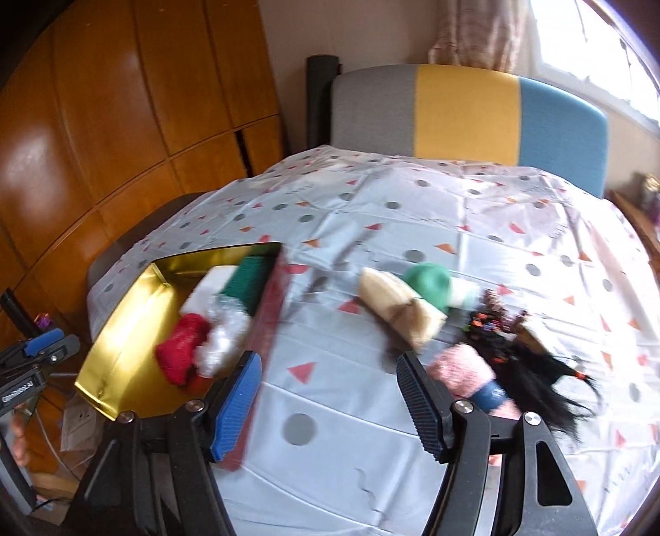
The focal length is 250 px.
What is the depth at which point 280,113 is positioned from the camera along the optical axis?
1.255 meters

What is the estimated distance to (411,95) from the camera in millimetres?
682

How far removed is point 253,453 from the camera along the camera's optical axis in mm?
188

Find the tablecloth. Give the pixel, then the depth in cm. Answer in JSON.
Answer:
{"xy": [413, 215], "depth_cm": 45.3}

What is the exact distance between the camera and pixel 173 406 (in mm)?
229

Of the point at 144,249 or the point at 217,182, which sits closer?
the point at 144,249

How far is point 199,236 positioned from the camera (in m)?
0.517

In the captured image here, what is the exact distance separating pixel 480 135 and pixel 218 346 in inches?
36.48

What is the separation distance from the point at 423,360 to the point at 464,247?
0.214 metres

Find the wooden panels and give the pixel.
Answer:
(83,124)

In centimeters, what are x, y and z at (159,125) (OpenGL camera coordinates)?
(-70.9, 68.0, -72.1)

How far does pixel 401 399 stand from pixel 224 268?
0.294 metres

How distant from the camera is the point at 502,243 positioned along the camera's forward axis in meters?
0.352

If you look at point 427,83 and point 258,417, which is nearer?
point 258,417

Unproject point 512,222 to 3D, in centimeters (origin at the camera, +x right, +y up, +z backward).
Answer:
(37.1, 13.3, -39.8)

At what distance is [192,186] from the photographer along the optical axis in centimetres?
99.4

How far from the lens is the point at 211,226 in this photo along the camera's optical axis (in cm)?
54.1

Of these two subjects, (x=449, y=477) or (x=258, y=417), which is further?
(x=258, y=417)

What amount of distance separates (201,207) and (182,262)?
37.6 cm
